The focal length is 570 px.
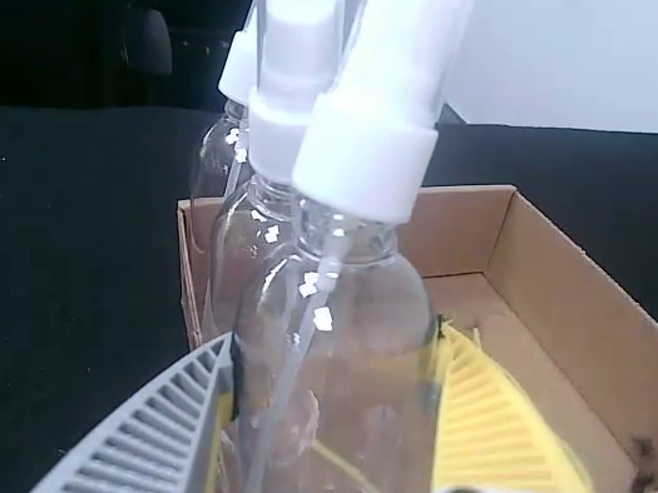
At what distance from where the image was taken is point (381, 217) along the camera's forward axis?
102mm

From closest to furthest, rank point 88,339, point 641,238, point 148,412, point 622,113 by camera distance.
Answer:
point 148,412, point 88,339, point 641,238, point 622,113

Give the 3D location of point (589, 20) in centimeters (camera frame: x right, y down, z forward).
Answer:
(41.9, -36.4, 92.8)

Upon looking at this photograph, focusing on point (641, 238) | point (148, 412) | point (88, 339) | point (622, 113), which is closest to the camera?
point (148, 412)

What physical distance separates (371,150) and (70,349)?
0.19 metres

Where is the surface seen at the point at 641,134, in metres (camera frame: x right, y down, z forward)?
(0.281, -0.101, 0.522)

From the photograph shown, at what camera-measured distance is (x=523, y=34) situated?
3.575 ft

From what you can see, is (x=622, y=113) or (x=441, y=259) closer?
(x=441, y=259)

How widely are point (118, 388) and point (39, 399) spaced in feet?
0.09

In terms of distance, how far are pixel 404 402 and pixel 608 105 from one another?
0.92 metres

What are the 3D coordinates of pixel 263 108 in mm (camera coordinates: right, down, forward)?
(-15, -32, 132)

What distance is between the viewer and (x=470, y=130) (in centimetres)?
47.4

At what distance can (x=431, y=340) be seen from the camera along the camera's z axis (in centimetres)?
12.0

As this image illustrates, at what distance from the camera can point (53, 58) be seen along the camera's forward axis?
65.1cm

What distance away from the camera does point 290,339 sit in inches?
4.35

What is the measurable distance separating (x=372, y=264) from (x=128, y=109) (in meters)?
0.36

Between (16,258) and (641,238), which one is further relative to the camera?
(641,238)

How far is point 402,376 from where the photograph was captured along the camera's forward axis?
114mm

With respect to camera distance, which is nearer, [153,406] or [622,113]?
[153,406]

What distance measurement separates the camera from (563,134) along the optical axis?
49.8 cm

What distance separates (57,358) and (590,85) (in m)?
0.93

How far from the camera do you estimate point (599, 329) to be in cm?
23.8

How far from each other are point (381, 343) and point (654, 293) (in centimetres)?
29.2
